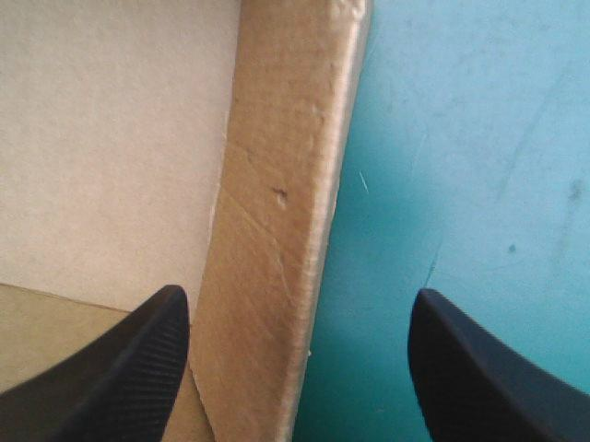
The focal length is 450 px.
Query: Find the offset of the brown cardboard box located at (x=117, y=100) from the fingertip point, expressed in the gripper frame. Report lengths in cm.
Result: Left: 9.0 cm, up: 3.8 cm, forward: 13.0 cm
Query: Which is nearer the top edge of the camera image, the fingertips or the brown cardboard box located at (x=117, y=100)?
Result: The brown cardboard box located at (x=117, y=100)
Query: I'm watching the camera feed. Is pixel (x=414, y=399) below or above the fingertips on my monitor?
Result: Below
